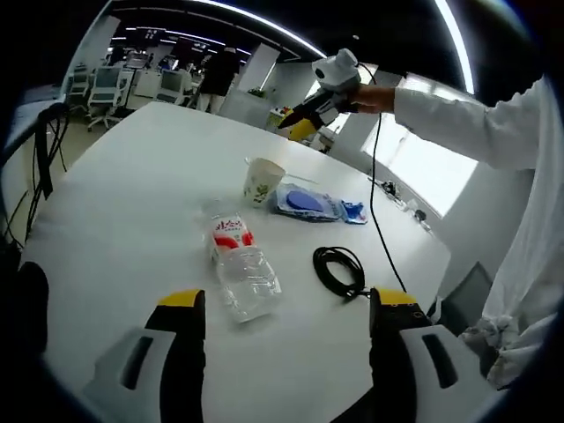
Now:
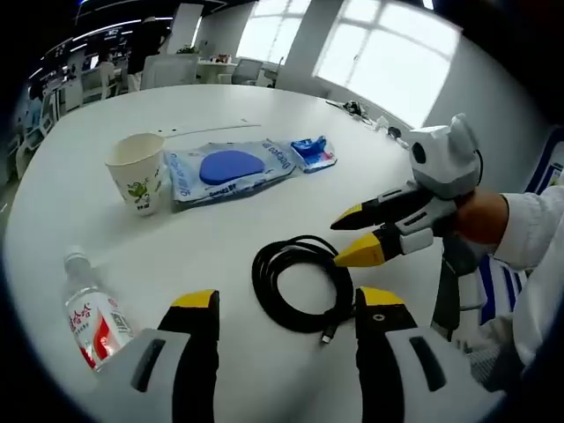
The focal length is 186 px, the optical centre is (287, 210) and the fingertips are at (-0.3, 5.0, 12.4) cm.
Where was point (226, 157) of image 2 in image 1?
[302, 196]
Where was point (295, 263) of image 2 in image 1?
[335, 261]
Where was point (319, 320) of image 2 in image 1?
[347, 288]
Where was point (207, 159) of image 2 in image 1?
[291, 192]
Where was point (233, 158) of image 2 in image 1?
[306, 198]
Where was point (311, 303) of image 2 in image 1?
[343, 279]
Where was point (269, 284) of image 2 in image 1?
[322, 263]
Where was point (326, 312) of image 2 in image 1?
[350, 285]
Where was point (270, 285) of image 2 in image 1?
[323, 264]
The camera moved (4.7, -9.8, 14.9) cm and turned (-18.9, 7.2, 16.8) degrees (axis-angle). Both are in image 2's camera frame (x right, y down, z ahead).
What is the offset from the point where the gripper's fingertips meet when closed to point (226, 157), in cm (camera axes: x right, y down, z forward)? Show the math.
In image 1: (302, 196)
Lens distortion: too large to triangulate
Estimated depth ≈ 28.3 cm
Right of the camera ≈ -10.1 cm
Down from the camera ≈ -8.6 cm
From the fingertips = (right, down, depth) - fingertips = (-10.1, -8.6, 28.3) - (-0.3, 5.0, 12.4) = (-9.8, -13.6, 15.9) cm
Would closing now pinch that exact spot? no
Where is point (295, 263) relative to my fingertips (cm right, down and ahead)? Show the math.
In image 1: (335, 261)
Lens distortion: small
With the camera's turn undone = (335, 261) rotated by (18.9, -7.2, -16.8) degrees = (313, 187)
Parallax in y = 187 - 263 = -76 px
Pixels from centre = 187 - 210 = -23 px
Depth = (focal length * move down - pixels from centre * move ahead) / parallax = (186 * (-9.8) - (-23) * 14.9) / (-76) = (-1822.8 - (-342.7)) / (-76) = -1480.1 / (-76) = 19.5 cm
Right of the camera ≈ 0.9 cm
Down from the camera ≈ 5.7 cm
From the fingertips = (right, down, depth) - fingertips = (0.9, 5.7, 19.5) - (-0.3, 5.0, 12.4) = (1.2, 0.7, 7.1) cm
Would closing now pinch that exact spot? no
